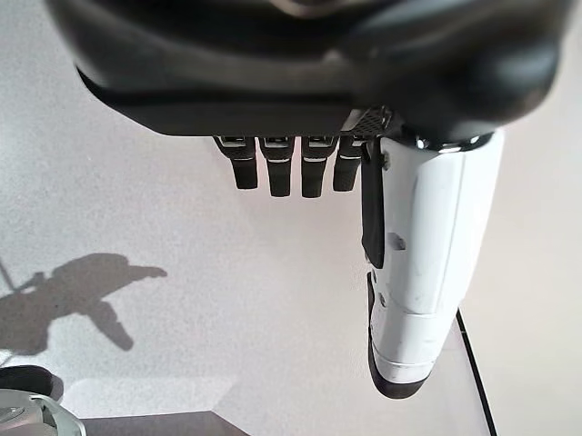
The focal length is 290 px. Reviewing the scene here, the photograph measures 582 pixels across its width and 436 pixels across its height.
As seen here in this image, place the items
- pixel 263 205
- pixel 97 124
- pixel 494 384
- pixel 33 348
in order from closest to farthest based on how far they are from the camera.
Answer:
pixel 33 348 < pixel 97 124 < pixel 263 205 < pixel 494 384

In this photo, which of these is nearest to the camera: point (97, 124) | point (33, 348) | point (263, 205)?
point (33, 348)

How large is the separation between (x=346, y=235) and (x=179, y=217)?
0.643 metres

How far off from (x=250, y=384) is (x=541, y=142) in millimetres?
1508

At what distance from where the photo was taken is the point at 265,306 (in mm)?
756

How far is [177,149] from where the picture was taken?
0.753 metres

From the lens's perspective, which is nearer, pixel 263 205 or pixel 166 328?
pixel 166 328

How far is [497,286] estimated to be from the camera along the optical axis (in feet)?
4.311

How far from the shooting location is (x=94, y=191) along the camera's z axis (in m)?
0.572

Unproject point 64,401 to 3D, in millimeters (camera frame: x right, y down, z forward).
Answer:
(-349, 278, 434)

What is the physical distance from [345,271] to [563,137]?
1123 millimetres

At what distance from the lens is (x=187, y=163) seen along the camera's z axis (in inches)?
29.90

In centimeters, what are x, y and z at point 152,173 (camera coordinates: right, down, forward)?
(-33.7, -9.4, 67.6)

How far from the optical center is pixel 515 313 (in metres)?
1.250

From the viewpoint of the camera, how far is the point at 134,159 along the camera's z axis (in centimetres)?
65.6

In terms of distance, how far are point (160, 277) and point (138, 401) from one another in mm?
214

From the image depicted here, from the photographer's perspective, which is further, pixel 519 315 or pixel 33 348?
pixel 519 315

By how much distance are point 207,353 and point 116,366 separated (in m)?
0.166

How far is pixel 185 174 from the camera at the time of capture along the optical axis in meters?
0.741

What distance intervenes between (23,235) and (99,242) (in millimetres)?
106

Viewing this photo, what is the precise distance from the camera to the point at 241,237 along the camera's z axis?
79.4 cm

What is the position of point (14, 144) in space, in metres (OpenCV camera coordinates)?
(-0.496, -0.120, 0.509)
